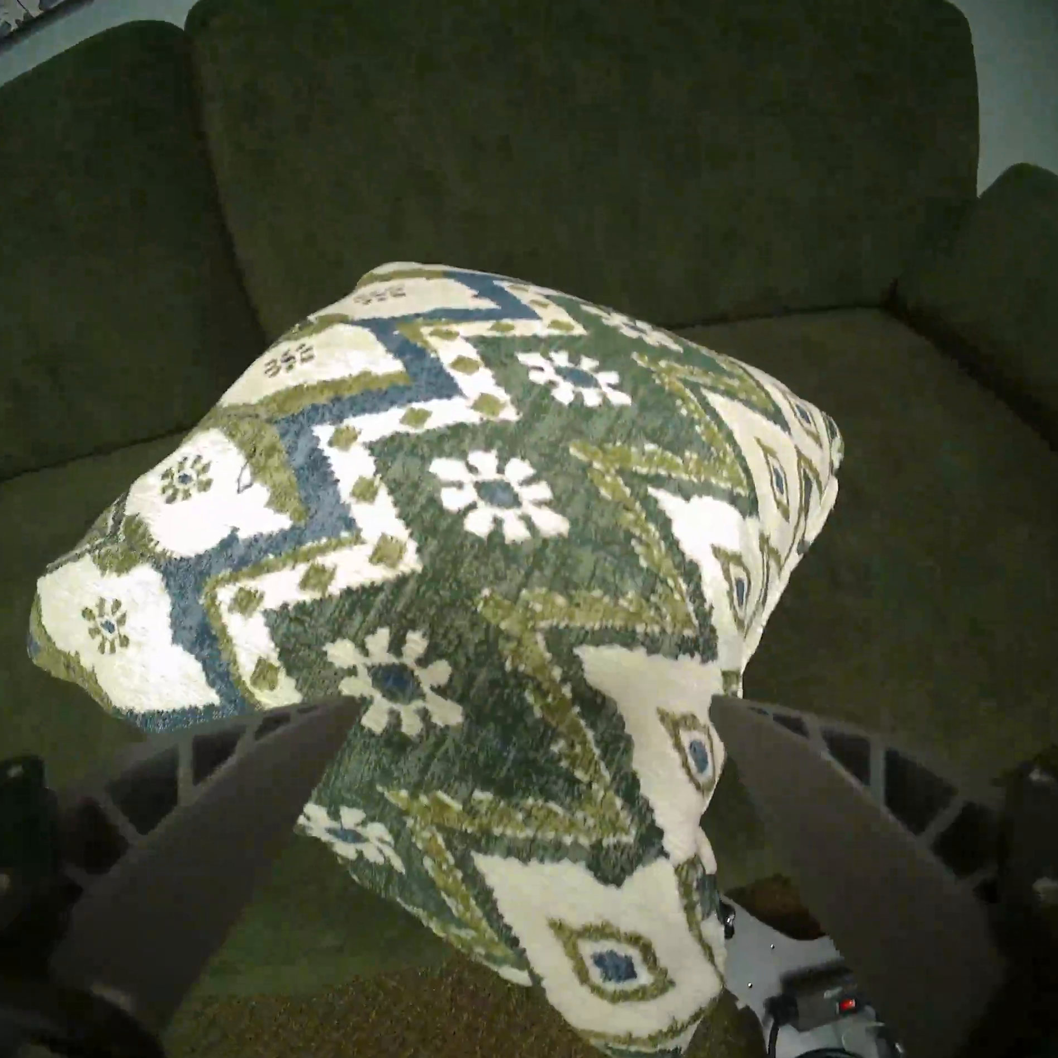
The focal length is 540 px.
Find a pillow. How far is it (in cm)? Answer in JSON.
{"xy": [474, 581], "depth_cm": 20.8}
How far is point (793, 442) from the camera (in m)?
0.317
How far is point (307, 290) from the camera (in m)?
0.561
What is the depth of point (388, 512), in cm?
22.2
